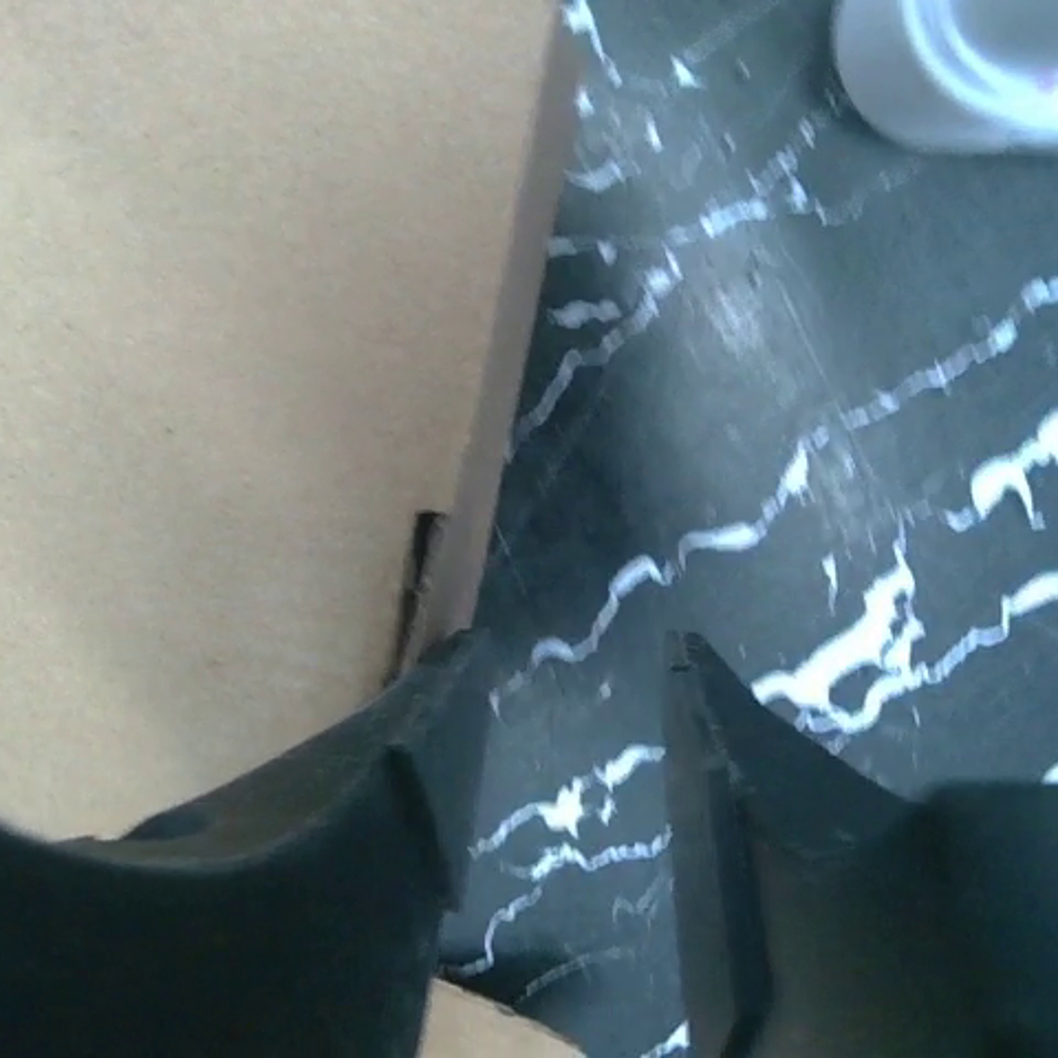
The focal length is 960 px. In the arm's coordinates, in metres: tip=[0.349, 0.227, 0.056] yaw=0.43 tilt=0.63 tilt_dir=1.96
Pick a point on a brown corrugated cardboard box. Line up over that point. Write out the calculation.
Brown corrugated cardboard box: at (120, 243)
Going straight down, the gripper lands at: (570, 583)
Error right in the picture ≈ -0.077 m
Error up in the picture ≈ 0.063 m
Picture right, in the arm's axes = (cos(yaw), sin(yaw)) = (cos(0.43), sin(0.43)) = (0.909, 0.417)
Picture up, in the arm's axes = (-sin(yaw), cos(yaw)) = (-0.417, 0.909)
Move = error right × picture right + error up × picture up = -0.077 × (0.909, 0.417) + 0.063 × (-0.417, 0.909) = (-0.096, 0.025) m
New position = tip + move = (0.349, 0.227) + (-0.096, 0.025) = (0.253, 0.252) m
Length of the move = √((-0.096)² + 0.025²) = 0.099 m
Lined up before moving (within 0.02 m)? 0.099 ≥ 0.02, so no
